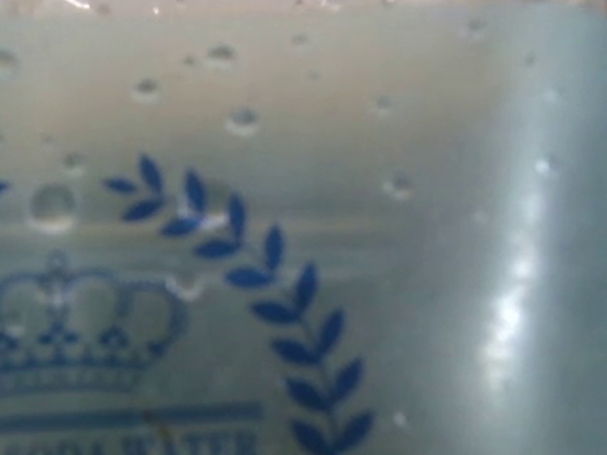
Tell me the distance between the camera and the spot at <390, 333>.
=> 5.6 centimetres
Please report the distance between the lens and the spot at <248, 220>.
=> 5.4 centimetres
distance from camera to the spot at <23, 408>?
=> 5.0 centimetres
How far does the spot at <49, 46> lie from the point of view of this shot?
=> 5.3 centimetres
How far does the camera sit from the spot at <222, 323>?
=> 5.3 centimetres
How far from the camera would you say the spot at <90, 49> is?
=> 5.4 centimetres
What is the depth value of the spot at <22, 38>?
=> 5.3 centimetres
